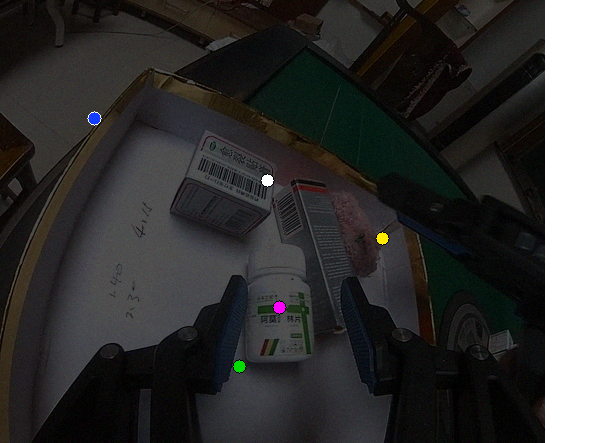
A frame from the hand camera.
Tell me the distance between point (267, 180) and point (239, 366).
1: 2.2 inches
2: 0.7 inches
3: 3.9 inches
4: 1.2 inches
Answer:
3
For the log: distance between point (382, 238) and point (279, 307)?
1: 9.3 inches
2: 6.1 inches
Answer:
2
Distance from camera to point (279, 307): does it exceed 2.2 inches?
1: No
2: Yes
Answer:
2
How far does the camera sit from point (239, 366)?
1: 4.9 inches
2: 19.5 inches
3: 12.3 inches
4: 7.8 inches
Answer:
1
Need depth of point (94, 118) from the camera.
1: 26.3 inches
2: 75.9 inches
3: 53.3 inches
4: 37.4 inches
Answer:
4
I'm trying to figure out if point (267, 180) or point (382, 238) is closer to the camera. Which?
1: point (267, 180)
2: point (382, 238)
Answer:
1
